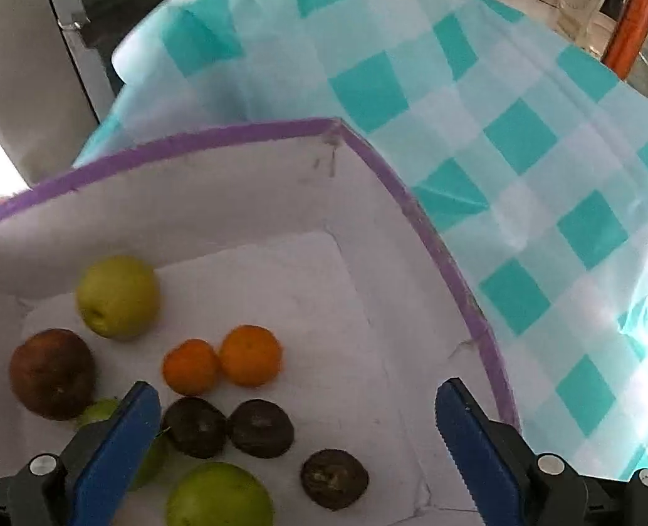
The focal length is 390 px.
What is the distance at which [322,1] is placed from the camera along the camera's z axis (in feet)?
0.76

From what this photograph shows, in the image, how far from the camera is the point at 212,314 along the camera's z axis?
0.28 meters

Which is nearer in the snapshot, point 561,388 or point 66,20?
point 561,388

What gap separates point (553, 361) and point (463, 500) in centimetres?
15.8

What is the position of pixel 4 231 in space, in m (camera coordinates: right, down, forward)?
(-0.225, -0.026, 0.204)

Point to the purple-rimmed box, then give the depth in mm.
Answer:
[448, 269], 186 mm

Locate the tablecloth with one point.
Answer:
(580, 169)

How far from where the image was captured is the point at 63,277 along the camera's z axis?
0.27 meters

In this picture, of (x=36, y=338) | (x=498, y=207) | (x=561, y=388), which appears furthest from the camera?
(x=498, y=207)

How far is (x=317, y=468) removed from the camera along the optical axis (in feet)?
0.69

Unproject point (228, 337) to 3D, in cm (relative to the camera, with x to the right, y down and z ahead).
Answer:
(-6.3, 4.9, 24.6)

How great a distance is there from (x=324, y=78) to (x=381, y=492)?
0.30m

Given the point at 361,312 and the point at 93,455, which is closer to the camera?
the point at 93,455

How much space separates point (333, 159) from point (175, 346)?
178 mm

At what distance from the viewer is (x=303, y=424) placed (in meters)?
0.24

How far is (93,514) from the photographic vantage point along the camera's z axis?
0.189ft

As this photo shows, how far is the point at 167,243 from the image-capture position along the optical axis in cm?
28.8

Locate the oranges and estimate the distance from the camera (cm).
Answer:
(250, 355), 23.7 cm

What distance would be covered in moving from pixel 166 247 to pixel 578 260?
0.37 meters

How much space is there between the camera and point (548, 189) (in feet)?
1.05
